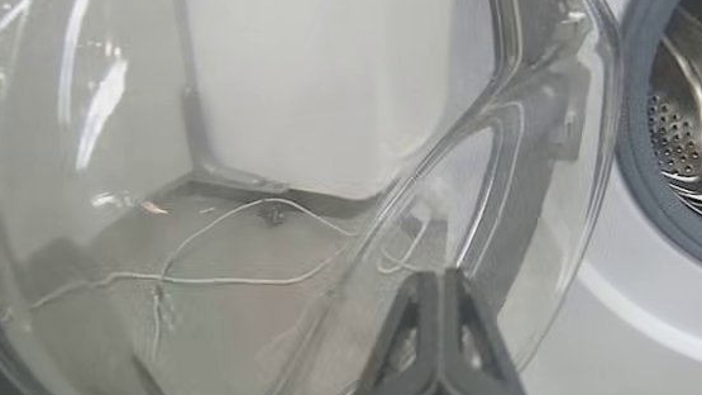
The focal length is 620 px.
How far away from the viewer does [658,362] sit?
1.733ft

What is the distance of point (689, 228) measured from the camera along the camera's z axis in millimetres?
492

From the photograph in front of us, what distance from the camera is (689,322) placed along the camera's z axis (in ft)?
1.69

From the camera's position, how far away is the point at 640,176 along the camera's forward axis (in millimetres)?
491
